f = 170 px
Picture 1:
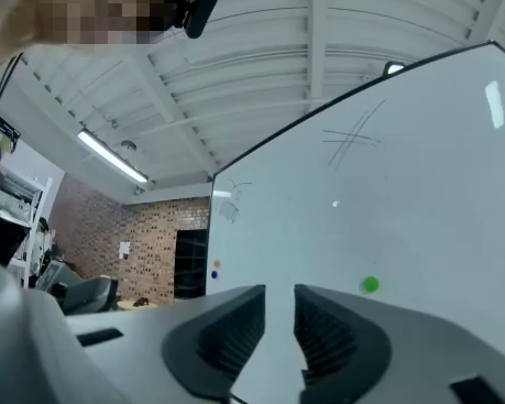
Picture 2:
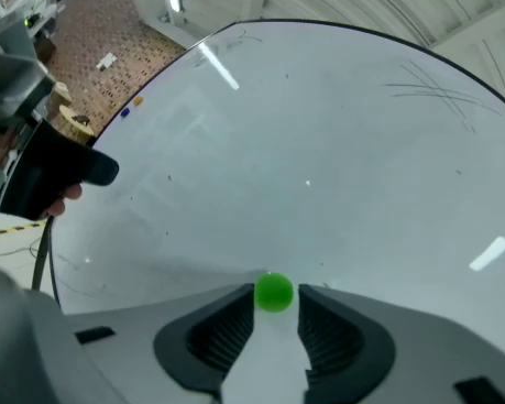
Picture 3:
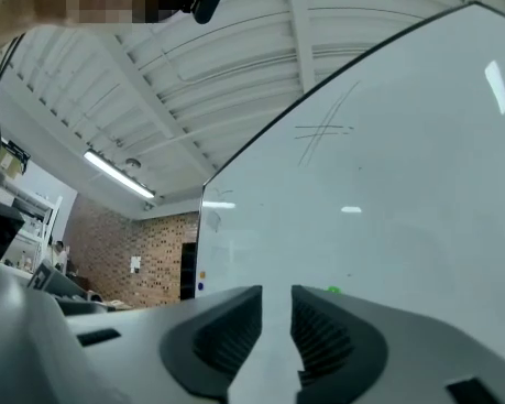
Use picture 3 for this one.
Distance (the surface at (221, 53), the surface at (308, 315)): 172.0 cm
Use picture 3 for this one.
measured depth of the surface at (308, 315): 8.1 cm
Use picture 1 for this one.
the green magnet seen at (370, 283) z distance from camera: 23.8 cm
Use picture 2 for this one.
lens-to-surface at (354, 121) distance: 14.0 cm
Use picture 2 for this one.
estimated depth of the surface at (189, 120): 22.3 cm
